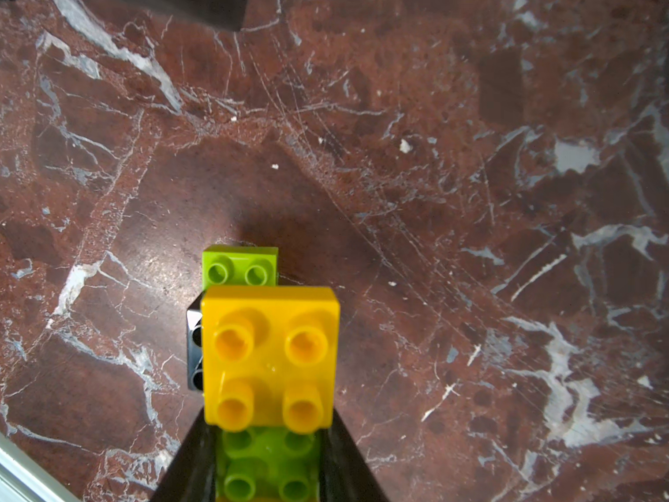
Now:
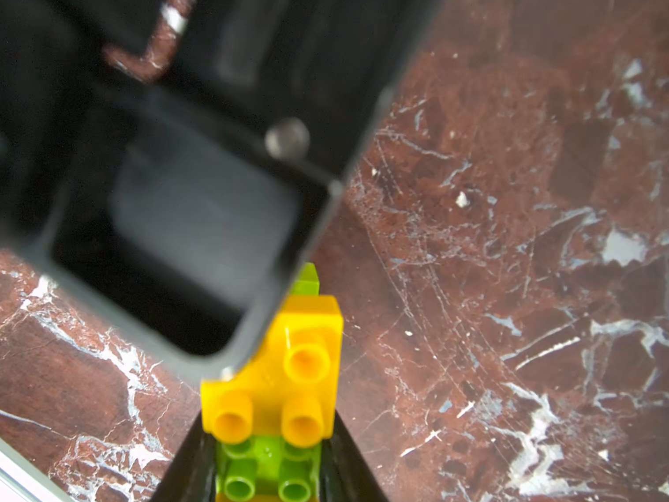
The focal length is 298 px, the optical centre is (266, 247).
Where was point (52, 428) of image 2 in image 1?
[82, 446]
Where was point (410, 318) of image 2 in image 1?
[390, 267]
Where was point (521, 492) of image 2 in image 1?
[568, 443]
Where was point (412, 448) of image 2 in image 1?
[432, 409]
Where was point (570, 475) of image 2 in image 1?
[616, 414]
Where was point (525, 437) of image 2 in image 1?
[549, 376]
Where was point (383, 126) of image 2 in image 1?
[318, 101]
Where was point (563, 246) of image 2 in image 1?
[514, 167]
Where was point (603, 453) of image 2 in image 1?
[644, 380]
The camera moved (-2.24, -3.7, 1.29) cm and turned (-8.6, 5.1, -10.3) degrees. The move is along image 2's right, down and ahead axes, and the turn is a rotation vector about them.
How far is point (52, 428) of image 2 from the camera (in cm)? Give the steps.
Same point in image 1: (82, 446)
Lens distortion: small, but non-square pixels can throw off triangulation
Depth ≈ 18.2 cm
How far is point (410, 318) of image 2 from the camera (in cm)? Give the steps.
Same point in image 1: (390, 267)
Lens distortion: small
With the camera's turn undone = (390, 267) rotated by (8.6, -5.1, 10.3) degrees = (358, 241)
Shift in y = 241 - 318 = -77 px
Pixels from centre = 241 - 247 = -6 px
Depth = (focal length * move down - pixels from centre * move ahead) / shift = (298 * (-3.7) - (-6) * 1.29) / (-77) = (-1102.6 - (-7.74)) / (-77) = -1094.86 / (-77) = 14.2 cm
